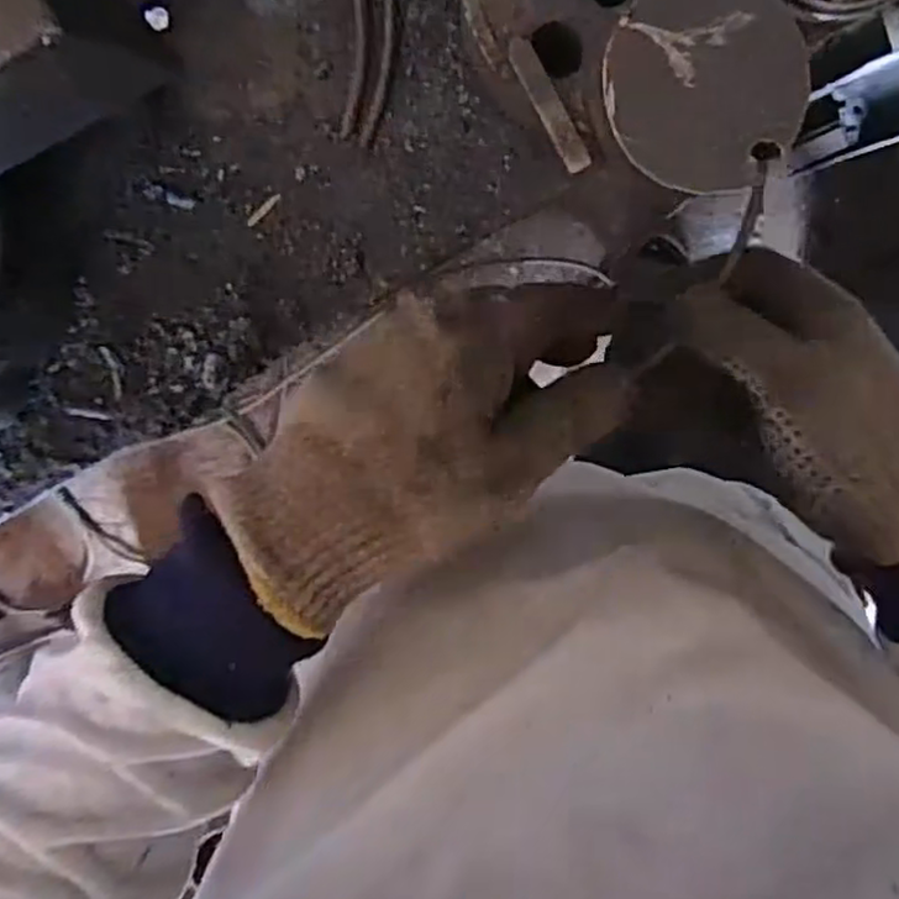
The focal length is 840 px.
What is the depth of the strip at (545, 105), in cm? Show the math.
Endpoints: (511, 38), (583, 172)
True size: about 5.4 cm
Size in the image = sqrt((583 - 511)^2 + (172 - 38)^2) = 152 px
Depth = focal length * true size / size in the image = 840 * 5.4 / 152 = 29.8 cm
